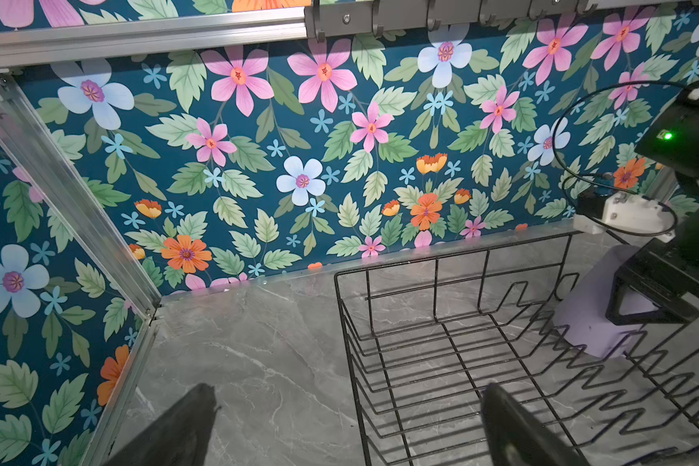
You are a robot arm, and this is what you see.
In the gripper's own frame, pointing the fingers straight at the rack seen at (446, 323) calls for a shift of 17.0 cm to the right and 22.8 cm down.
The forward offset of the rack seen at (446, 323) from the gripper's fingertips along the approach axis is 29.0 cm.
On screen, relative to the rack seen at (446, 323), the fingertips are lower.
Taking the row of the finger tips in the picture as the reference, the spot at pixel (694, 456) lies below it.
